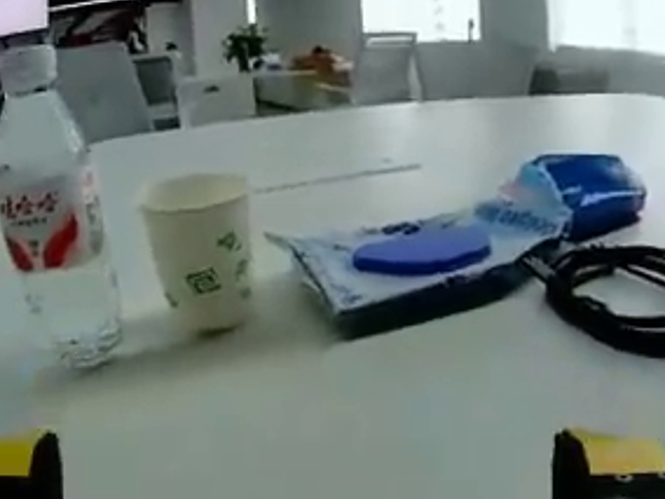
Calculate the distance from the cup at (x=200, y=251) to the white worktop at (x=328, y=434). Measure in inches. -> About 4.6 in apart.
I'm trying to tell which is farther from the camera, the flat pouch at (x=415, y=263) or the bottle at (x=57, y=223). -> Farther: the flat pouch
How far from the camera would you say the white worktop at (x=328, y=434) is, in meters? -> It's about 0.215 m away.
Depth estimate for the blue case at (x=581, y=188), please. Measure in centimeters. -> The camera is 43.0 cm from the blue case at (x=581, y=188).
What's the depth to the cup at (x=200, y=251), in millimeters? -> About 262 mm.
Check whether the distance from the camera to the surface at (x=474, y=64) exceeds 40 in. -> yes
